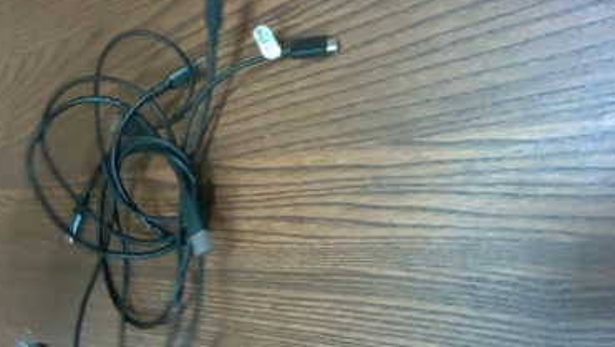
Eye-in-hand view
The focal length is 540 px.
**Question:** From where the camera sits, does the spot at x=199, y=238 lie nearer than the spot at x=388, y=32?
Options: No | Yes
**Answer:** No

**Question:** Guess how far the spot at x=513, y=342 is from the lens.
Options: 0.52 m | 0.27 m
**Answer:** 0.27 m

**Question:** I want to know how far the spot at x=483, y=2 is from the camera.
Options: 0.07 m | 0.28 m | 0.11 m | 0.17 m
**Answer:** 0.28 m

